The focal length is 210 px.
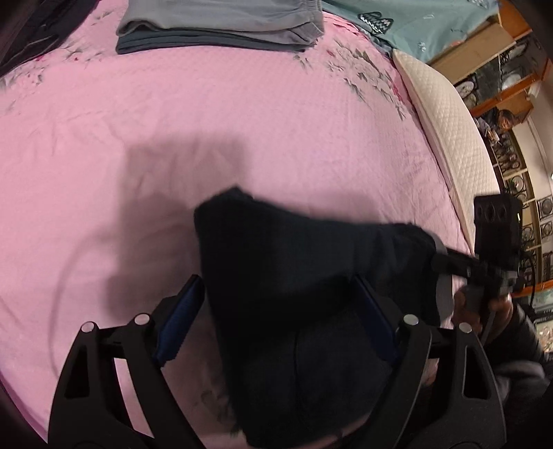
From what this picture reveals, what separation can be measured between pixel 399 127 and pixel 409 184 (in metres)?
0.121

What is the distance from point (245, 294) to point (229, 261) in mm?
18

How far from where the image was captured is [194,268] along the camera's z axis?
5.07 inches

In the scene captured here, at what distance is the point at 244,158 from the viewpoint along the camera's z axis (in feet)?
0.530

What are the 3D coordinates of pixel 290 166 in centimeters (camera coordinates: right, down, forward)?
(1.3, -4.8, 17.8)

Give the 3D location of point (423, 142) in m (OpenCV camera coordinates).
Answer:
(0.329, -0.179, 0.368)

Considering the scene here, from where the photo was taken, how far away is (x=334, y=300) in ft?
0.379

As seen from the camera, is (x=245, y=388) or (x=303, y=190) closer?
(x=245, y=388)

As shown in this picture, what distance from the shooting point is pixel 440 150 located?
0.400 metres

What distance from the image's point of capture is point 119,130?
0.120 m

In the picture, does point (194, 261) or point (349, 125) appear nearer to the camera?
point (194, 261)

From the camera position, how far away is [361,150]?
23.0cm

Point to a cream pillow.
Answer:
[445,113]

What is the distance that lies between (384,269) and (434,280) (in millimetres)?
67

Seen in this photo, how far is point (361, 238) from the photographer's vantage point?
13.3 cm

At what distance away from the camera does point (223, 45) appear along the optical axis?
181mm

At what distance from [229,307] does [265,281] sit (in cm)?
2.4

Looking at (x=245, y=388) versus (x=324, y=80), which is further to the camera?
(x=324, y=80)
